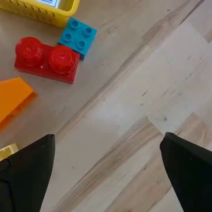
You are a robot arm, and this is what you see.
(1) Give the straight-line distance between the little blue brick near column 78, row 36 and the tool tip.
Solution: about 0.134 m
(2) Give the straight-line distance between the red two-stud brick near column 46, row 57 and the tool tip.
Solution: about 0.115 m
